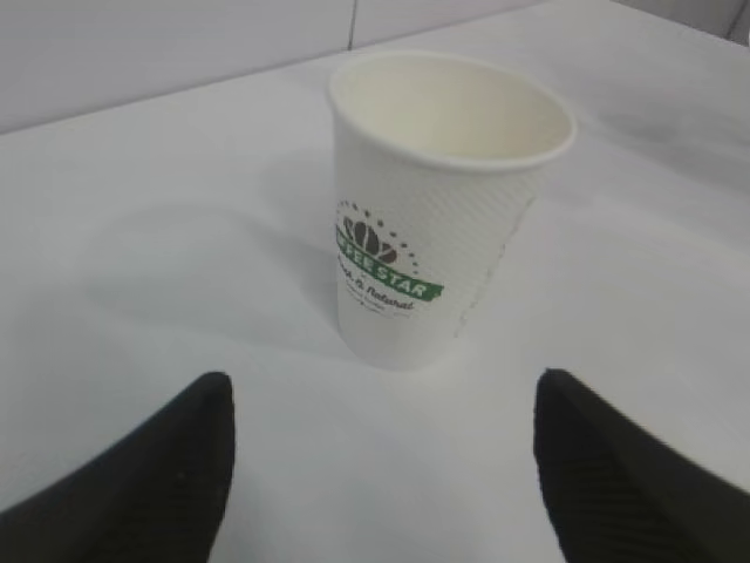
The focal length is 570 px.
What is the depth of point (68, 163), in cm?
33.2
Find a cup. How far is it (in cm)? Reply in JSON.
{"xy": [435, 212], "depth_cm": 18.8}
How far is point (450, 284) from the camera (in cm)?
22.1
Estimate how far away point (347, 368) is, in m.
0.270
